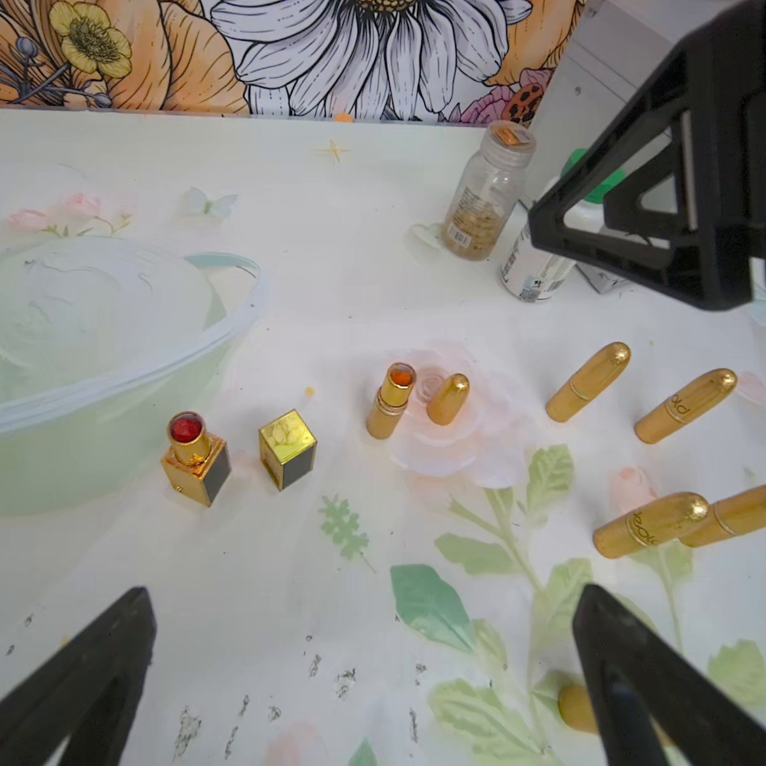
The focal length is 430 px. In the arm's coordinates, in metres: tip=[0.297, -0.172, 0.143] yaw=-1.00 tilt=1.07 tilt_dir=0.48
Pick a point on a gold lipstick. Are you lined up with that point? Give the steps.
Gold lipstick: pixel (708, 389)
Going straight down, the gripper lands at: (321, 648)
Gap right in the picture ≈ 0.230 m
Gap up in the picture ≈ 0.128 m
Picture right, in the arm's axes = (cos(yaw), sin(yaw)) = (cos(-1.00), sin(-1.00)) = (0.540, -0.841)
Picture up, in the arm's axes = (-sin(yaw), cos(yaw)) = (0.841, 0.540)
Move = gap right × picture right + gap up × picture up = 0.230 × (0.540, -0.841) + 0.128 × (0.841, 0.540) = (0.232, -0.124) m
Target = tip + move = (0.297, -0.172) + (0.232, -0.124) = (0.529, -0.296) m
Distance to move = √(0.232² + (-0.124)²) = 0.263 m
Lined up (within 0.02 m)? 0.263 ≥ 0.02, so no
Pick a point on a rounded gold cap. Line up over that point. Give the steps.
Rounded gold cap: pixel (444, 405)
Going straight down, the gripper lands at: (321, 648)
Gap right in the picture ≈ 0.072 m
Gap up in the picture ≈ 0.126 m
Picture right, in the arm's axes = (cos(yaw), sin(yaw)) = (cos(-1.00), sin(-1.00)) = (0.540, -0.841)
Picture up, in the arm's axes = (-sin(yaw), cos(yaw)) = (0.841, 0.540)
Move = gap right × picture right + gap up × picture up = 0.072 × (0.540, -0.841) + 0.126 × (0.841, 0.540) = (0.145, 0.007) m
Target = tip + move = (0.297, -0.172) + (0.145, 0.007) = (0.442, -0.165) m
Distance to move = √(0.145² + 0.007²) = 0.145 m
Lined up before moving (within 0.02 m)? 0.145 ≥ 0.02, so no
